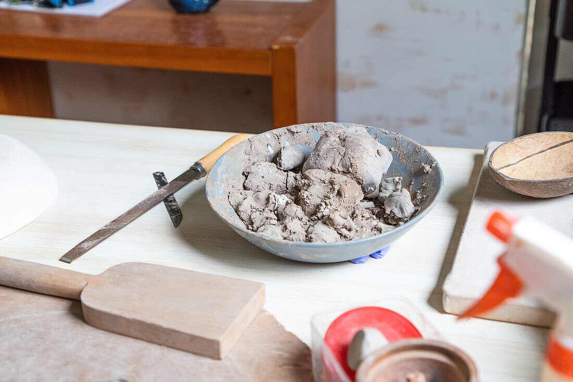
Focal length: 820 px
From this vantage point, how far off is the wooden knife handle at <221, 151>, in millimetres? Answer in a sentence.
The wooden knife handle at <221, 151> is at a depth of 997 mm.
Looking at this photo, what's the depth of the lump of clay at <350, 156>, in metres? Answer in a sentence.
The distance from the camera to the lump of clay at <350, 156> is 0.855 m.
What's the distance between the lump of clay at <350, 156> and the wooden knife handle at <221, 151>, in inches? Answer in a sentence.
The real-world distance between the lump of clay at <350, 156> and the wooden knife handle at <221, 151> is approximately 8.0 in.
